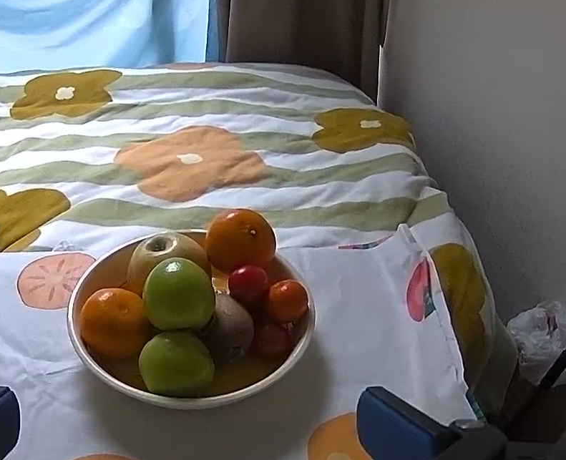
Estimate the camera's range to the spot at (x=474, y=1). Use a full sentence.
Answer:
The spot at (x=474, y=1) has a depth from the camera of 106.7 cm.
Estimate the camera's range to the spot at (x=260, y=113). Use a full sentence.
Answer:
The spot at (x=260, y=113) has a depth from the camera of 121.9 cm.
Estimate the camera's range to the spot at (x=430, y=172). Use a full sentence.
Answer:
The spot at (x=430, y=172) has a depth from the camera of 137.9 cm.
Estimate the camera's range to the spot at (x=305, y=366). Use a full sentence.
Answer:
The spot at (x=305, y=366) has a depth from the camera of 42.8 cm.
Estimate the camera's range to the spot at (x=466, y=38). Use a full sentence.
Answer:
The spot at (x=466, y=38) has a depth from the camera of 112.6 cm.
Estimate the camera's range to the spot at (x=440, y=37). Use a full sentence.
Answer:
The spot at (x=440, y=37) has a depth from the camera of 123.9 cm.
